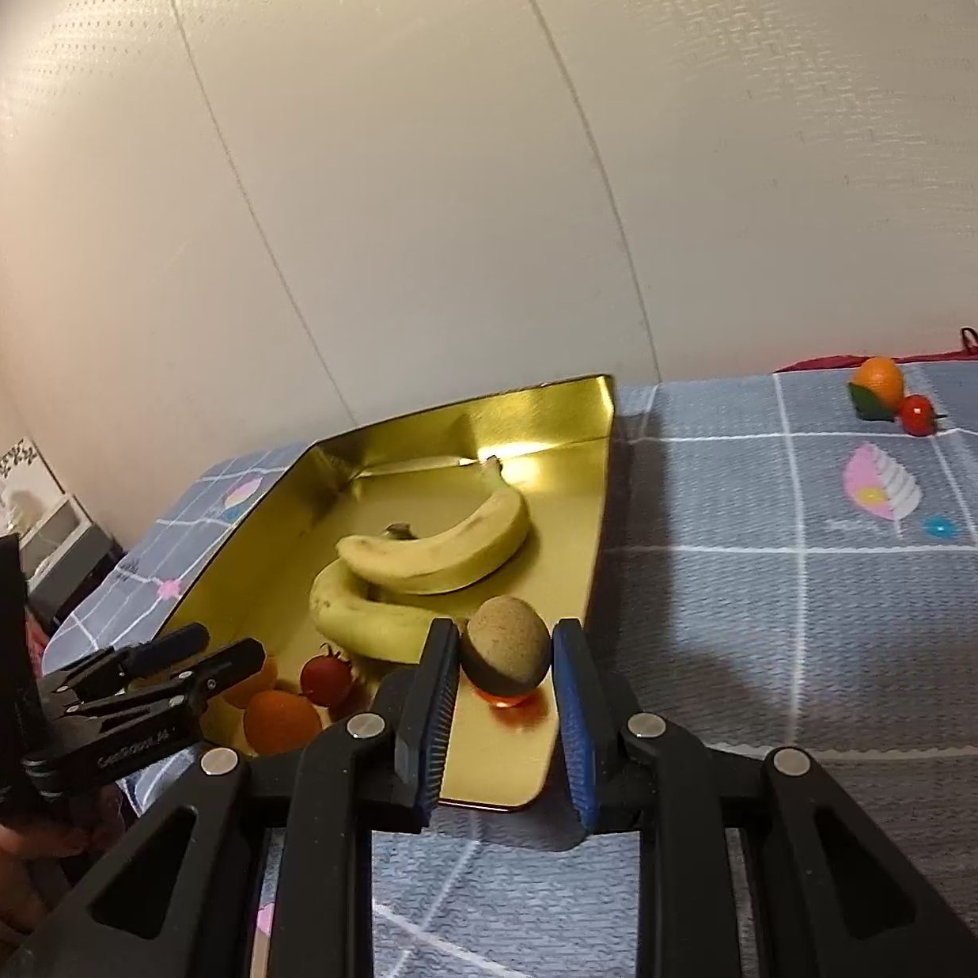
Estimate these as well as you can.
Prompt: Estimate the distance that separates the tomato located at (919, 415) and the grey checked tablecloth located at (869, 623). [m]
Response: 0.160m

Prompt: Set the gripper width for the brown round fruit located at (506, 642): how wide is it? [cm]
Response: 2.4cm

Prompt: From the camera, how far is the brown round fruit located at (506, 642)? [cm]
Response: 11.3cm

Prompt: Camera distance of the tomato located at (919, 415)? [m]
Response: 0.221m

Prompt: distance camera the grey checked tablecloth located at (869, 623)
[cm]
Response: 16.3cm

